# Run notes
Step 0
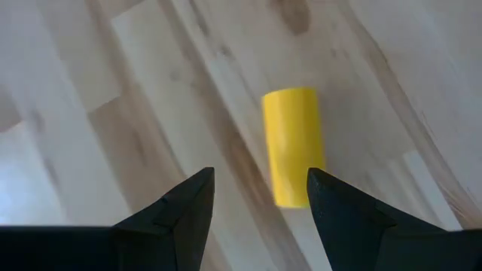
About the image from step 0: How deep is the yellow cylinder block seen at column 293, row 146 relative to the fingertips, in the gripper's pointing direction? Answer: Approximately 0.017 m
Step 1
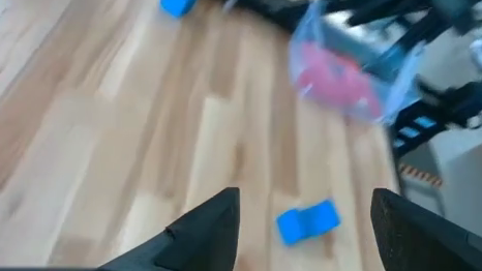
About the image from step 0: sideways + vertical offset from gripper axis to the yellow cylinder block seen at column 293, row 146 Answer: 0.015 m right, then 0.009 m up
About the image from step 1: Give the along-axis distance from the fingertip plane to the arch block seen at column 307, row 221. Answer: Approximately 0.212 m
